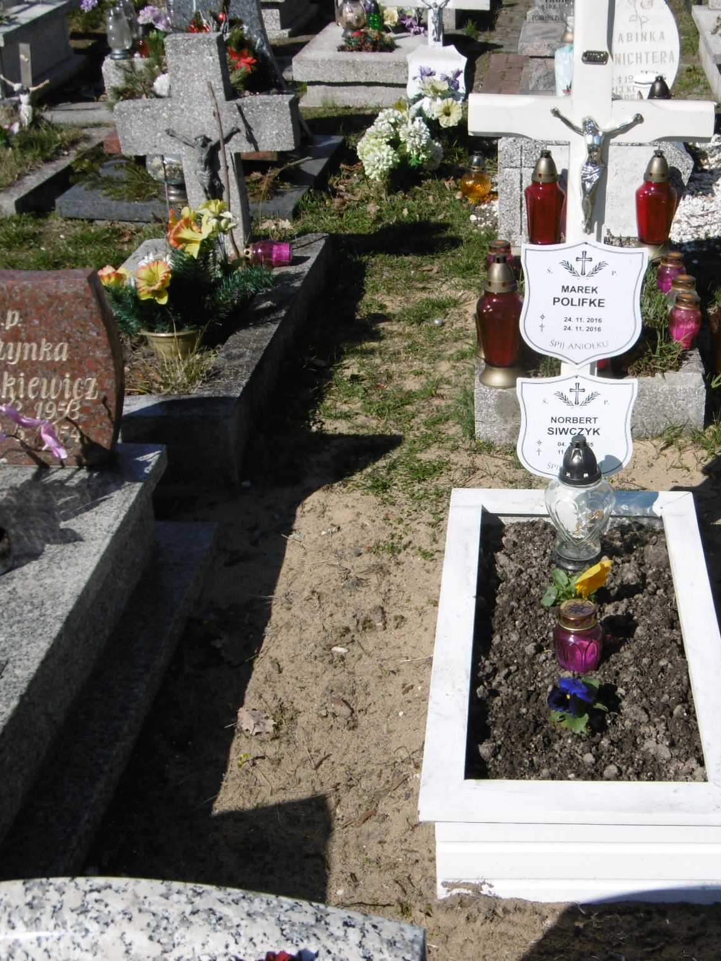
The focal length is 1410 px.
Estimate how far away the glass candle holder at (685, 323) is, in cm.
360.8
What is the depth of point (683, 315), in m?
3.57
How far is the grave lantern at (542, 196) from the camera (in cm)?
421.5
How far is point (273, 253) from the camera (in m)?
3.93
